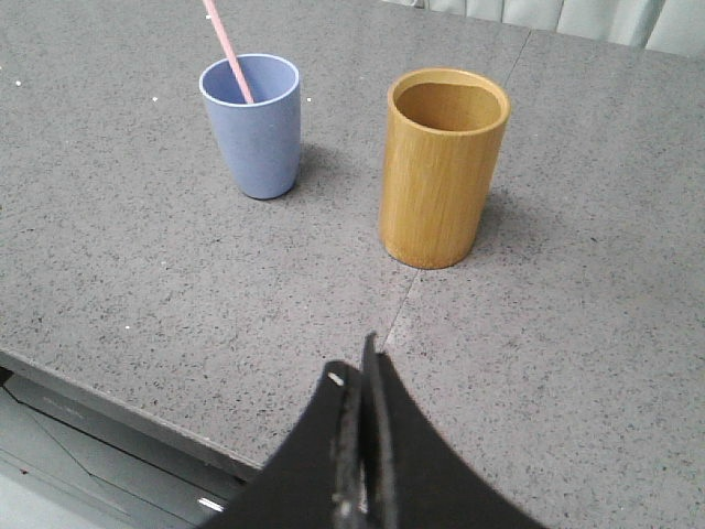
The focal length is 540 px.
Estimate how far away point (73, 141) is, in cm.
55.0
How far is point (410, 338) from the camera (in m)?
0.39
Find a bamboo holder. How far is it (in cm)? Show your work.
Pixel: (446, 115)
Opposite edges: (438, 267), (451, 69)
Size in pixels = √((451 − 438)² + (267 − 69)²) = 198 px
Real size ≈ 14.7 cm
Distance from the camera = focal length × real size / size in pixels = 540 × 14.7 / 198 = 40.1 cm
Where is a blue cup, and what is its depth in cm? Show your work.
Pixel: (258, 135)
Opposite edges: (248, 54), (254, 197)
Size in pixels = √((254 − 248)² + (197 − 54)²) = 143 px
Real size ≈ 11.9 cm
Distance from the camera = focal length × real size / size in pixels = 540 × 11.9 / 143 = 44.9 cm
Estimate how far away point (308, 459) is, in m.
0.08
